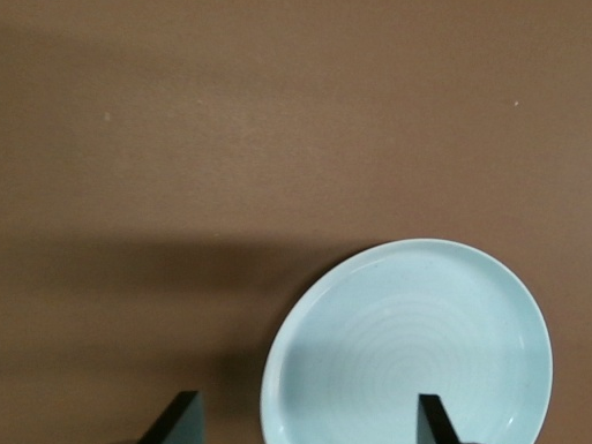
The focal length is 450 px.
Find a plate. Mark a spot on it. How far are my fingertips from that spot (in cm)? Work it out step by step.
Where the fingertips would meet: at (313, 412), depth ~ 16.4 cm
Plate: at (416, 316), depth ~ 27.7 cm
Ahead = object depth - fingertip depth = 27.7 - 16.4 = 11.3 cm
Right of the fingertips ~ 5.6 cm
Down from the fingertips ~ -1.8 cm
Total distance = sqrt(ahead**2 + right**2 + down**2) = sqrt(11.3**2 + 5.6**2 + (-1.8)**2) = 12.7 cm
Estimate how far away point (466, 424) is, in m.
0.294
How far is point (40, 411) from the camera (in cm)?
23.8
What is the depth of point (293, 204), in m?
0.256
